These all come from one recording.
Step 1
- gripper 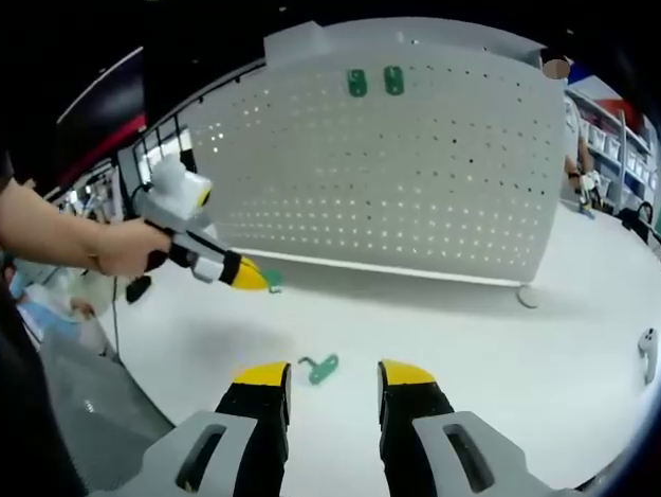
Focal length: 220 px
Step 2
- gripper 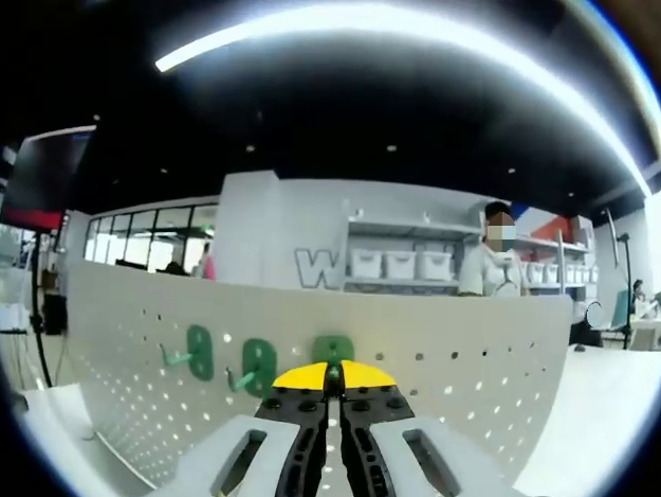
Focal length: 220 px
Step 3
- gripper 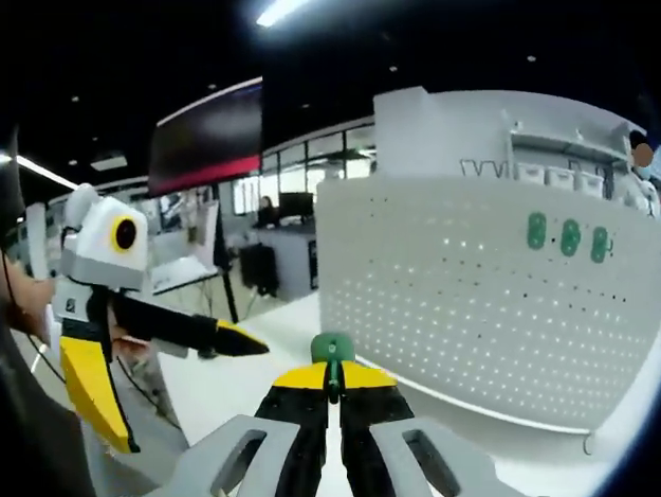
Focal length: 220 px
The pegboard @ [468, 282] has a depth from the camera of 266 millimeters.
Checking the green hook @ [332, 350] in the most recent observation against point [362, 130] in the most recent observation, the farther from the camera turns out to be point [362, 130] in the most recent observation.
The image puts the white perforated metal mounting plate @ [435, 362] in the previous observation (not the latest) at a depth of 119 millimeters.
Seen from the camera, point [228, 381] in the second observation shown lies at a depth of 129 millimeters.
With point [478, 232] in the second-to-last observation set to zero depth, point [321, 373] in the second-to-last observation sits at -2026 millimeters.
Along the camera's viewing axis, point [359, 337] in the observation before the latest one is 128 millimeters out.
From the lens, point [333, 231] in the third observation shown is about 437 millimeters away.
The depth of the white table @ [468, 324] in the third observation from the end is 261 millimeters.
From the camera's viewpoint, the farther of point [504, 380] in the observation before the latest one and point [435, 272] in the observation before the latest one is point [435, 272] in the observation before the latest one.
